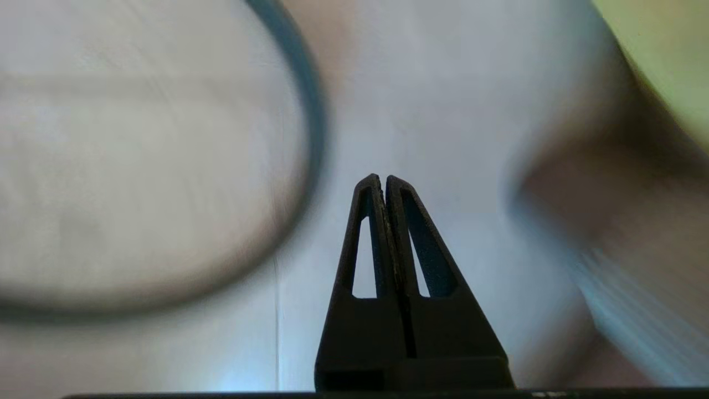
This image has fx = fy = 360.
Tell me the distance from the viewpoint to point (182, 67).
Answer:
188 millimetres
the camera and point (79, 382) less than 700 millimetres apart?
Answer:
yes
How much is the distance from point (79, 382) to point (340, 207)?
Answer:
269 millimetres
Compute the depth of point (42, 291) in camera coordinates.
Answer:
235 millimetres
